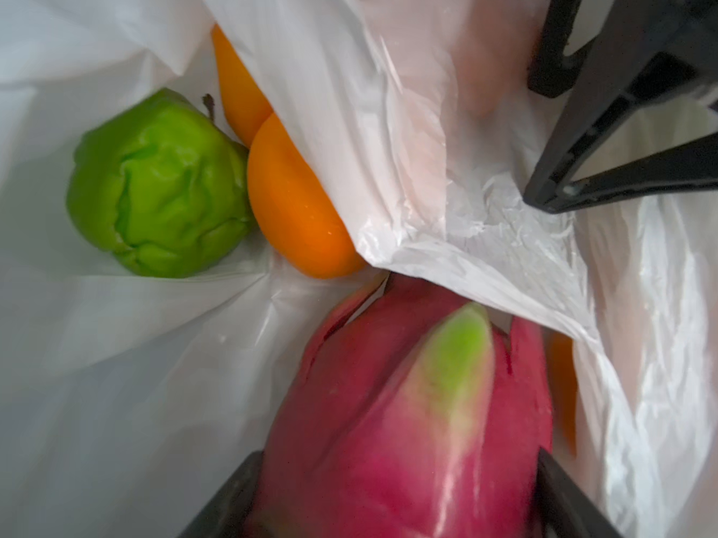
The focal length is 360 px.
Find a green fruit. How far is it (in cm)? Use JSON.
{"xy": [158, 202], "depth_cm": 11.5}
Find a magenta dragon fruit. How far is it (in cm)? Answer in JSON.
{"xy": [409, 435], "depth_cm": 7.0}
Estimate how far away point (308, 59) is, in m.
0.08
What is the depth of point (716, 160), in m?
0.09
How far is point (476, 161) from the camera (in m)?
0.13
